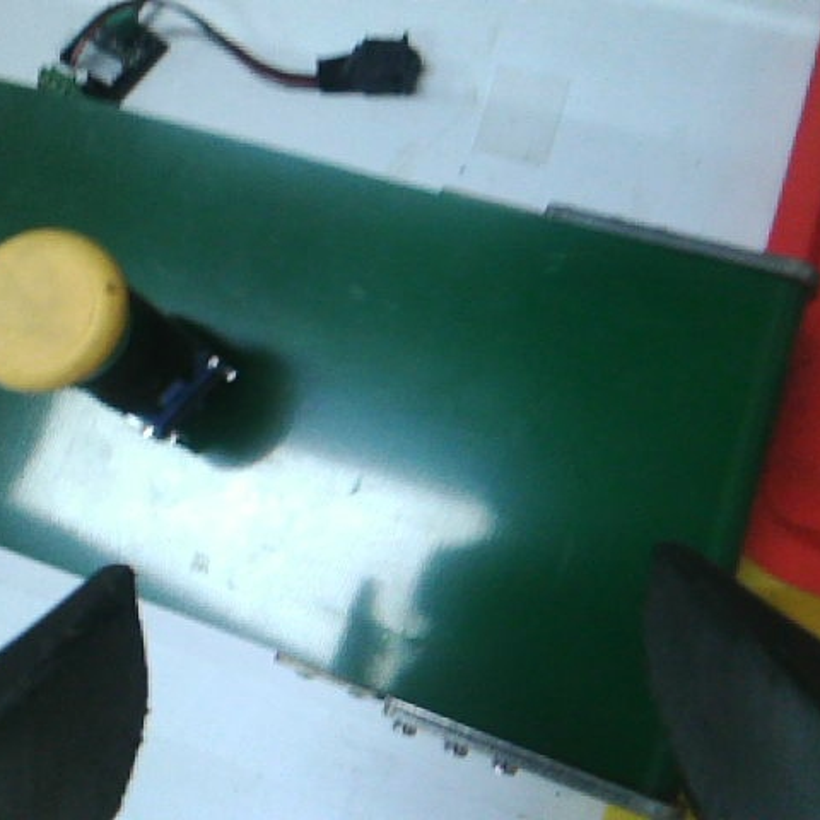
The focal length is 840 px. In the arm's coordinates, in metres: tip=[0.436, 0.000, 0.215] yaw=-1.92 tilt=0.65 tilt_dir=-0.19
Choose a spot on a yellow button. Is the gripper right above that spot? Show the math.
Yellow button: pixel (45, 298)
Spot straight below the gripper: (456, 626)
Offset right in the image ≈ -0.078 m
Offset up in the image ≈ 0.067 m
Image right, in the arm's axes = (cos(yaw), sin(yaw)) = (cos(-1.92), sin(-1.92)) = (-0.342, -0.940)
Image up, in the arm's axes = (-sin(yaw), cos(yaw)) = (0.940, -0.342)
Move = offset right * image right + offset up * image up = -0.078 * (-0.342, -0.940) + 0.067 * (0.940, -0.342) = (0.090, 0.050) m
New position = tip + move = (0.436, 0.000) + (0.090, 0.050) = (0.526, 0.050) m
Distance to move = sqrt(0.090^2 + 0.050^2) = 0.103 m
Lined up (within 0.02 m)? 0.103 >= 0.02, so no
